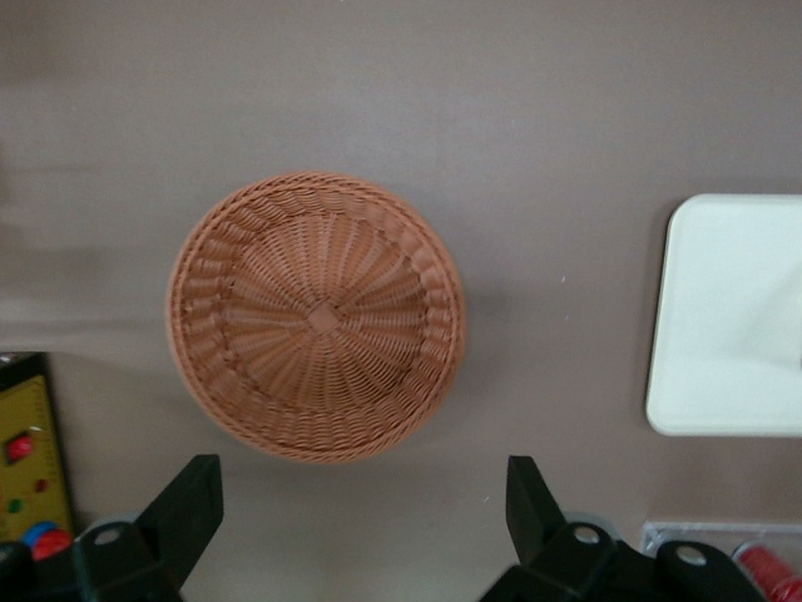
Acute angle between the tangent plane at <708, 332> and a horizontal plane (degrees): 0
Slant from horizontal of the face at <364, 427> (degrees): 63
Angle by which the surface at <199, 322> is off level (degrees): 59
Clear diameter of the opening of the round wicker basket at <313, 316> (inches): 10.7
